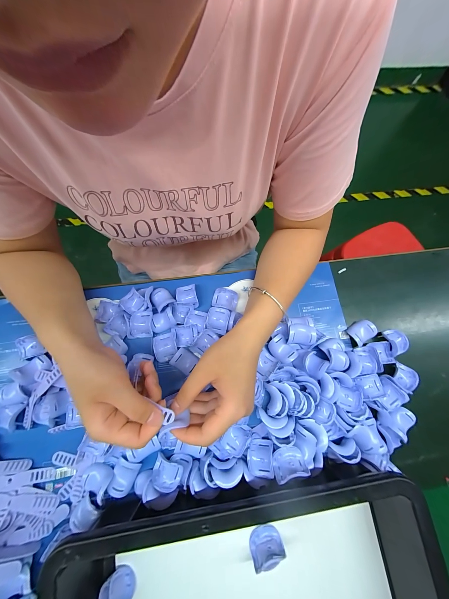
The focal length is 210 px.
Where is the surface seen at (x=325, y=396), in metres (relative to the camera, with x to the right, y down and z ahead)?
(0.131, 0.124, 0.267)

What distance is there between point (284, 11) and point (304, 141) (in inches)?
3.15

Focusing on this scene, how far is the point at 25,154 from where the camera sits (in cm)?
17.8

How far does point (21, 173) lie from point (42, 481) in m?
0.349

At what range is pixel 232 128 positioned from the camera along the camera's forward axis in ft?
0.576

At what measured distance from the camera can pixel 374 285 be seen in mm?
343

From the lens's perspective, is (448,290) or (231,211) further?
(448,290)

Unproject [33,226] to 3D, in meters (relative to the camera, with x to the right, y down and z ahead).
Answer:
(-0.232, -0.089, 0.252)

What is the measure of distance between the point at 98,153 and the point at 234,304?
234 millimetres

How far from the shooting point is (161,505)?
23.2 cm

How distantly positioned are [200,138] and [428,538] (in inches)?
16.46

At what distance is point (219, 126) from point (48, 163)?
156mm

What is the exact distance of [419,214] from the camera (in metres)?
1.361

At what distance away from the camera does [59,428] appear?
26.0 cm

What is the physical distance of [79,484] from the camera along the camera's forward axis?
0.825ft

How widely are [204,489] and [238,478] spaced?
0.135 feet

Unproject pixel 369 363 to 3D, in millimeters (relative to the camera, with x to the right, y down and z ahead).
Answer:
(205, 91, 294)

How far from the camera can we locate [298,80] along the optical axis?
153 mm

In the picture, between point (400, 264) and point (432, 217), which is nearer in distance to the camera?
point (400, 264)

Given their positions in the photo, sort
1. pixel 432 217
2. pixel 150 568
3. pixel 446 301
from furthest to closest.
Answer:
pixel 432 217 > pixel 446 301 > pixel 150 568

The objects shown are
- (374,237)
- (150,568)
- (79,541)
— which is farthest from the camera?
(374,237)

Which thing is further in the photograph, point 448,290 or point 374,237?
point 374,237

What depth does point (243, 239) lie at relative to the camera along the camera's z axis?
0.435m
